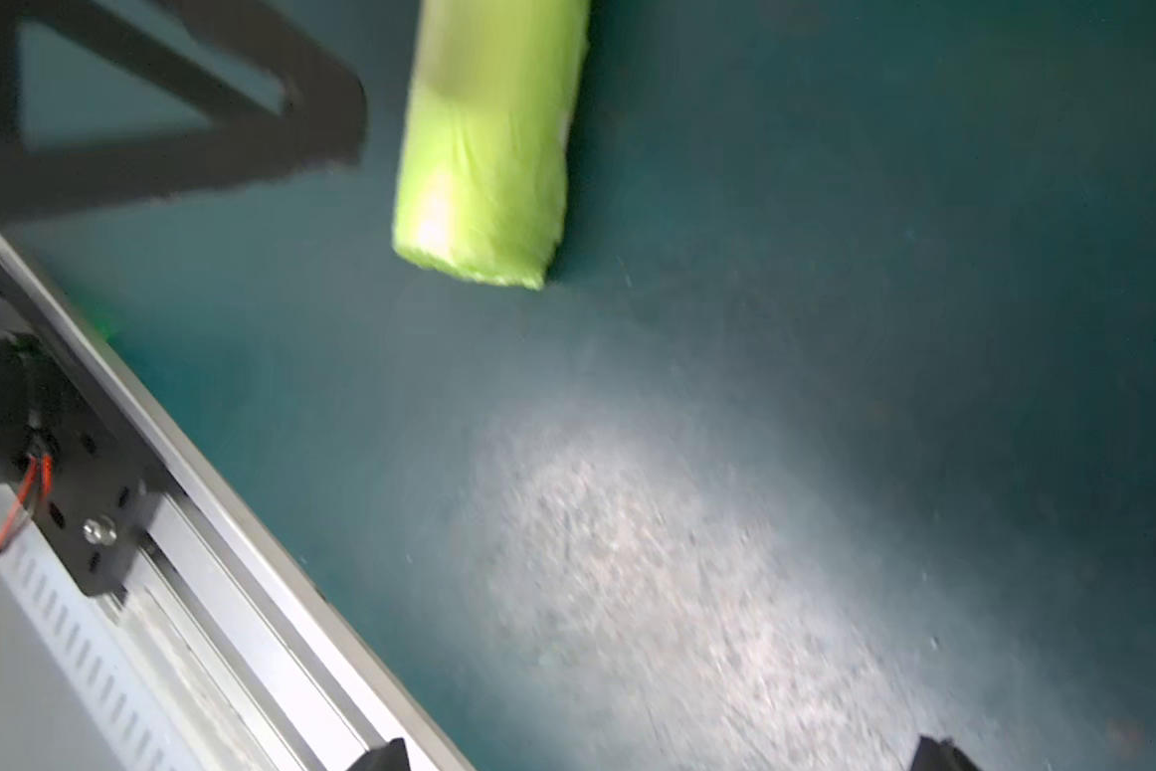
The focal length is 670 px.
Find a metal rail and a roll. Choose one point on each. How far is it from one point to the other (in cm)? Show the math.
Metal rail: at (251, 612), depth: about 28.1 cm
Roll: at (499, 62), depth: about 19.4 cm
Offset across the image: about 21.2 cm
Depth offset = 28.1 - 19.4 = 8.7 cm
Straight-line distance = sqrt(offset across the image^2 + depth offset^2) = sqrt(21.2^2 + 8.7^2) = 22.9 cm
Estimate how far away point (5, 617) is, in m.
0.348
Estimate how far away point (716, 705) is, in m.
0.207
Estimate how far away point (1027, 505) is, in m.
0.177
